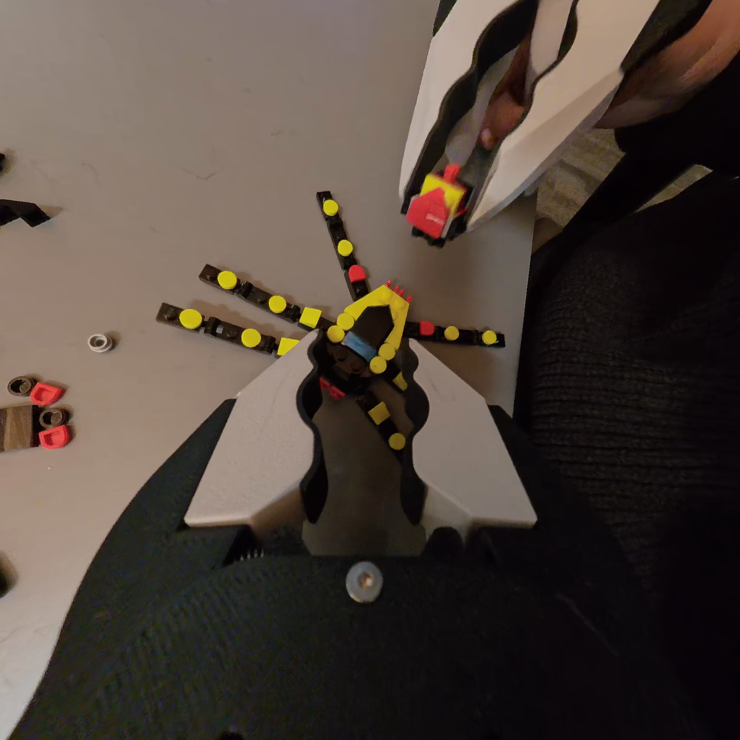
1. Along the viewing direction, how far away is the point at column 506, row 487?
Depth: 6.9 centimeters.
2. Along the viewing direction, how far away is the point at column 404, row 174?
Depth: 12.7 centimeters.
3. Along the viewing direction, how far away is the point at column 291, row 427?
Depth: 8.5 centimeters.
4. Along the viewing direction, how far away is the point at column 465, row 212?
Depth: 12.5 centimeters.
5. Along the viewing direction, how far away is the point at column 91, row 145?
Depth: 14.9 centimeters.
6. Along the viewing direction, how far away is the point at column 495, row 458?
Depth: 7.6 centimeters.
